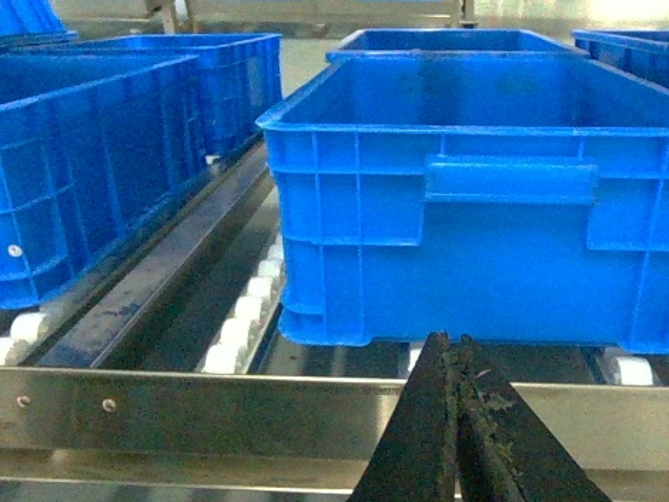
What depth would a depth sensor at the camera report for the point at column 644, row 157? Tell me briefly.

It's about 33.4 centimetres away.

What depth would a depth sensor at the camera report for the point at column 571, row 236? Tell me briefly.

It's about 36.3 centimetres away.

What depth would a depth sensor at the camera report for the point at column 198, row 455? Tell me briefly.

It's about 39.4 centimetres away.

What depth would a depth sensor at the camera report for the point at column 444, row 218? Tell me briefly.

It's about 36.7 centimetres away.

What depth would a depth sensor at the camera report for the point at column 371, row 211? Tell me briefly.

It's about 37.2 centimetres away.

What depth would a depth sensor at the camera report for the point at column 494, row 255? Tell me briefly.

It's about 37.6 centimetres away.

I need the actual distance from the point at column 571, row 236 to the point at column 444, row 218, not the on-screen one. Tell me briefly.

Best guess: 8.5 centimetres.

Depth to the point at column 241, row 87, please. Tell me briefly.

Close to 94.6 centimetres.

